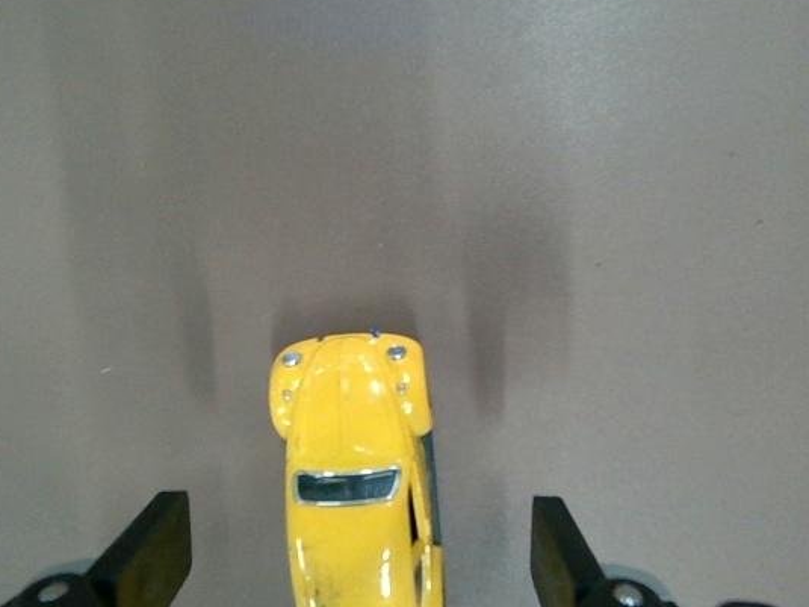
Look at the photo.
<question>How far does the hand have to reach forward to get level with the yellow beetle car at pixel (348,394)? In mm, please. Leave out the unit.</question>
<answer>9</answer>
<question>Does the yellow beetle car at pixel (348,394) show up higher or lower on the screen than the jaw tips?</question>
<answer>higher</answer>
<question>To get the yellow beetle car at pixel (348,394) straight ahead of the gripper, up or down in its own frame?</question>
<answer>up</answer>
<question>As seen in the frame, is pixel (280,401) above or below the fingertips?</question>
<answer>above</answer>
